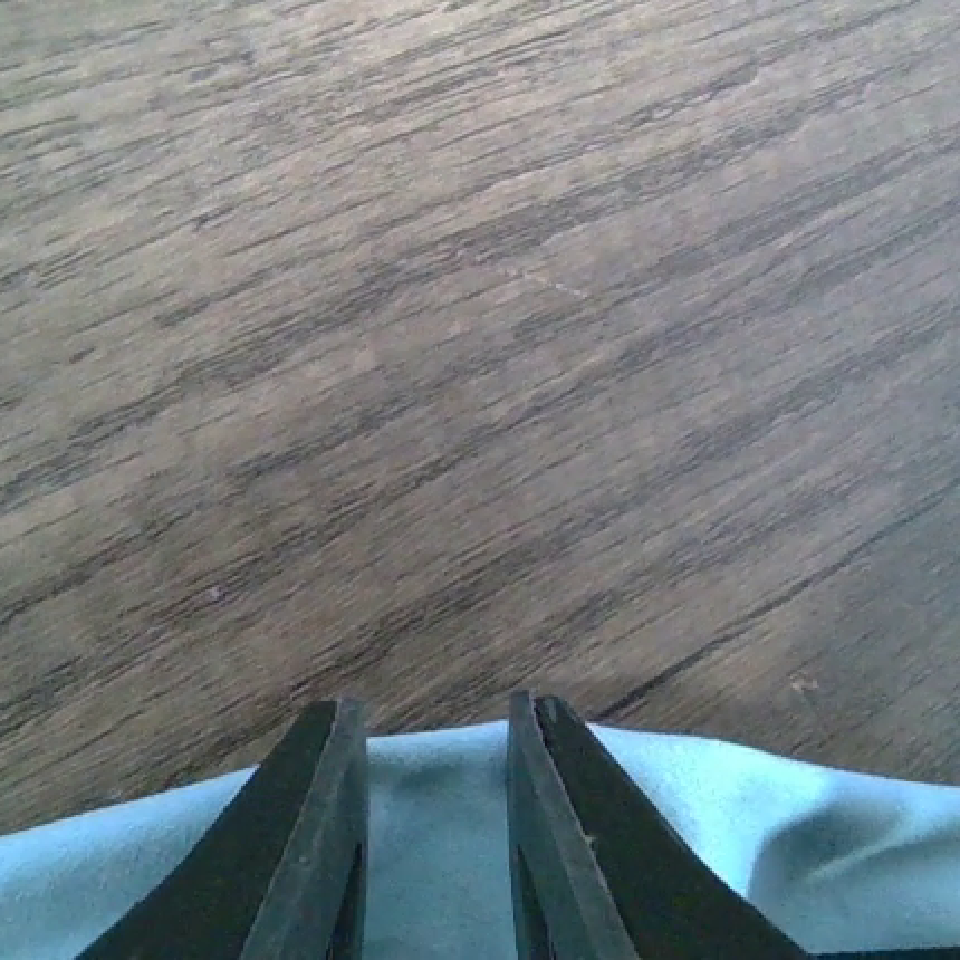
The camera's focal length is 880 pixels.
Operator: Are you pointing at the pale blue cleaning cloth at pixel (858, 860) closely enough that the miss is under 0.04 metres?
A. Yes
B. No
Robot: B
